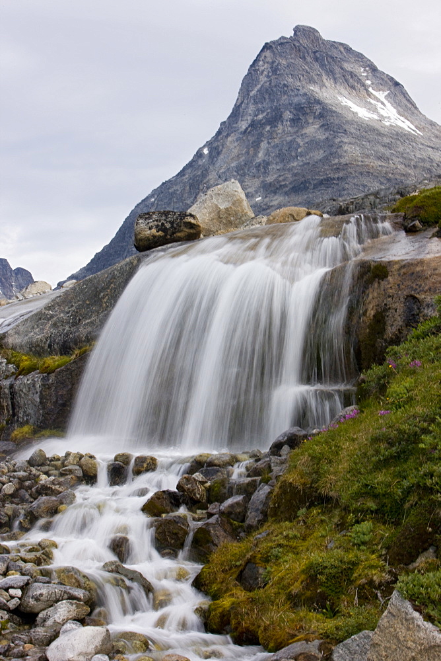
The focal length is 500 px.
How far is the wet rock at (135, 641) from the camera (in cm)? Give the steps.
Opposite edges: (124, 631), (146, 652)
Actual size ≈ 32.6 cm
Size in the image = sqrt((146 - 124)^2 + (652 - 631)^2) = 30 px
Depth = focal length * actual size / size in the image = 500 * 32.6 / 30 = 543.3 cm
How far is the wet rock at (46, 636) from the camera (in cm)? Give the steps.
Opposite edges: (29, 635), (58, 633)
Actual size ≈ 31.5 cm
Size in the image = sqrt((58 - 29)^2 + (635 - 633)^2) = 29 px
Depth = focal length * actual size / size in the image = 500 * 31.5 / 29 = 543.1 cm
